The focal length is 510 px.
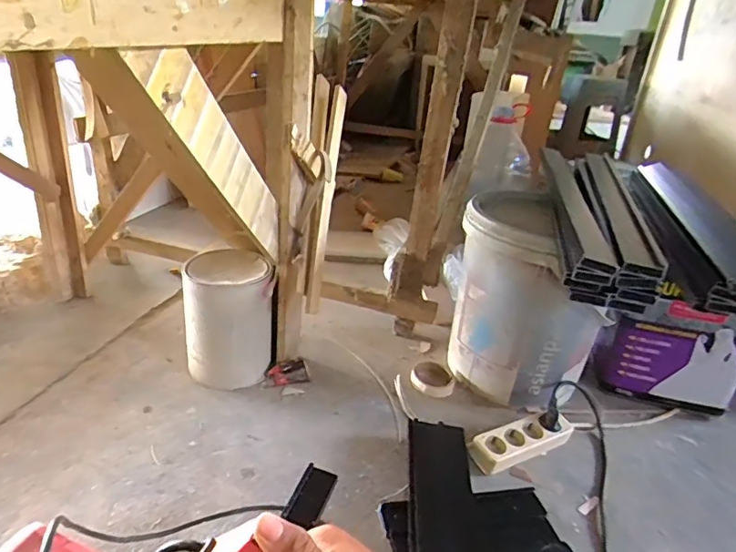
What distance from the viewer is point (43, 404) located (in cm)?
89.2

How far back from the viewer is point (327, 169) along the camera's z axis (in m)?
0.897

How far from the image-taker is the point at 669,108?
7.852 feet

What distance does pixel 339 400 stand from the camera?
992mm

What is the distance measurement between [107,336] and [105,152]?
48.3 cm

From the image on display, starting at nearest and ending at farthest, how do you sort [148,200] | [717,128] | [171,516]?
[171,516], [148,200], [717,128]

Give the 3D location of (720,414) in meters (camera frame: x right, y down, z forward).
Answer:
(0.686, 0.273, 1.081)

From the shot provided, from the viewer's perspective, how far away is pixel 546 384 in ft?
3.380

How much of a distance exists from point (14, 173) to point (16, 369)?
399mm

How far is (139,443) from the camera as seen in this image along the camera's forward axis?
85.2 cm

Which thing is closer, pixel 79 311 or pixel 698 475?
pixel 698 475

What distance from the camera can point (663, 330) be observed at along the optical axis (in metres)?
1.035

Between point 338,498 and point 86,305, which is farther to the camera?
point 86,305

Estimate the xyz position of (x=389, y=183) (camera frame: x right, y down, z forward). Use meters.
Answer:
(0.092, -0.422, 2.365)

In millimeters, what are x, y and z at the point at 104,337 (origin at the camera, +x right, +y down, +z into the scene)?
(-581, 135, 1083)

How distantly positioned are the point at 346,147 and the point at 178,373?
2.037 meters

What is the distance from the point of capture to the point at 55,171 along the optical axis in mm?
1083

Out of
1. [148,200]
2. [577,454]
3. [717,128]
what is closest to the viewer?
[577,454]

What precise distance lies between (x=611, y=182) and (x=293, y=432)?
76.8cm

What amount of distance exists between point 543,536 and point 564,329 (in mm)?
365

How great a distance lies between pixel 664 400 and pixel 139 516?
3.290ft

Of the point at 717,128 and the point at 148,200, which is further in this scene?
the point at 717,128

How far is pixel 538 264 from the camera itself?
907mm
